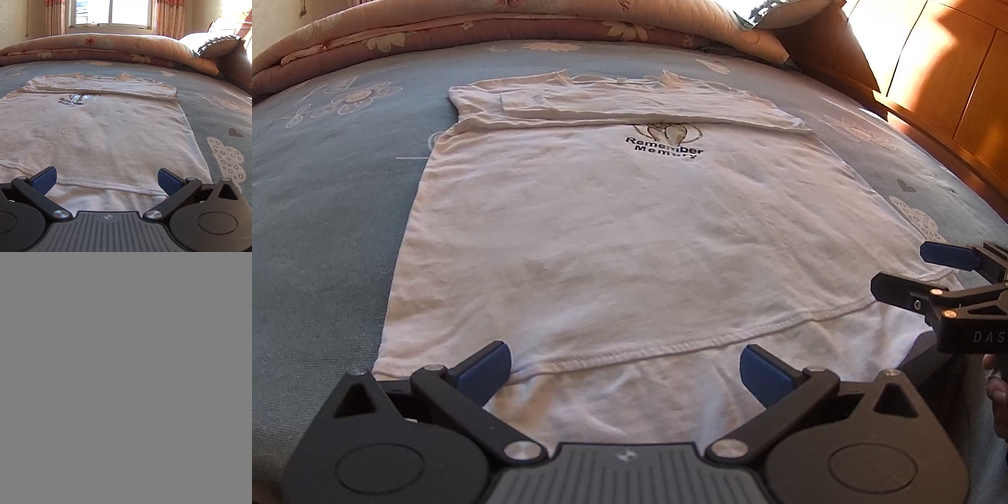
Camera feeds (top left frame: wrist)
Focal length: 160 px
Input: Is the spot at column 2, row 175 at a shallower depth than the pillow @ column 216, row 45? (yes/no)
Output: Yes
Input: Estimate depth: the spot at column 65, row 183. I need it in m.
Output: Maybe 0.154 metres.
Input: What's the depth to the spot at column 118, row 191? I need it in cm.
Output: It's 15.3 centimetres away.
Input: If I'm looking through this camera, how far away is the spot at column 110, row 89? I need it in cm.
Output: It's roughly 42.2 centimetres from the lens.
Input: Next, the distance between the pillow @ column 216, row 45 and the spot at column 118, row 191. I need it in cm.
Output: I get 110.9 centimetres.
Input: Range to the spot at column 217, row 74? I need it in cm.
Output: I'd say 93.0 centimetres.
